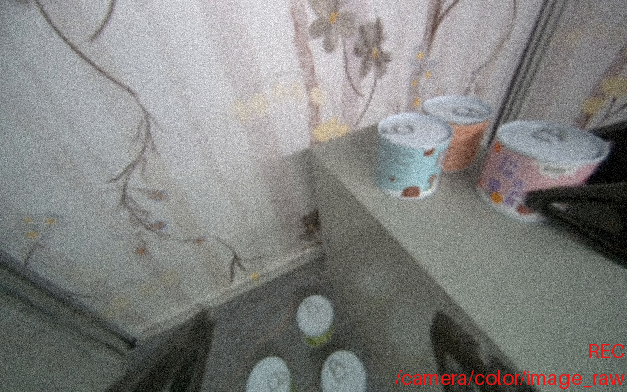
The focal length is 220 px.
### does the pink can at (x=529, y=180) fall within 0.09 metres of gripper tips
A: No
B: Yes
A: No

